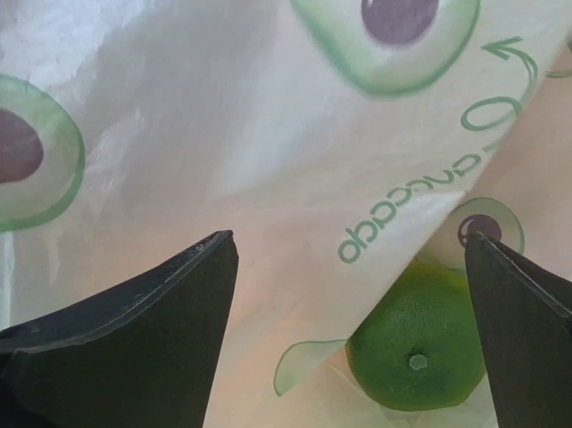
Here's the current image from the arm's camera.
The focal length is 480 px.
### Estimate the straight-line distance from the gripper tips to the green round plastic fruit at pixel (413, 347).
0.057 metres.

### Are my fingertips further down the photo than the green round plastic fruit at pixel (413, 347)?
No.

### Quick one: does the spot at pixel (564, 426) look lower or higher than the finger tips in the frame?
Lower.

